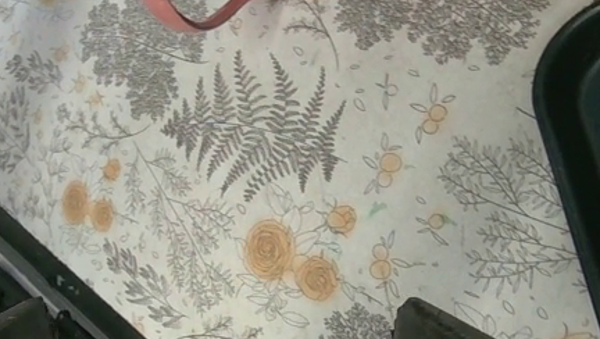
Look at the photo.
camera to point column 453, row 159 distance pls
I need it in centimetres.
About 33.4 centimetres from the camera.
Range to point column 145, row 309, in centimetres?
Looks like 44.9 centimetres.
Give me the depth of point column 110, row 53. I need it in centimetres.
It's about 50.6 centimetres away.
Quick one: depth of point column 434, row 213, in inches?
About 13.2 inches.
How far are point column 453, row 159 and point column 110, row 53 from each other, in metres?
I get 0.311 metres.
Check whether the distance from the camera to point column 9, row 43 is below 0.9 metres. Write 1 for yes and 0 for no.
1
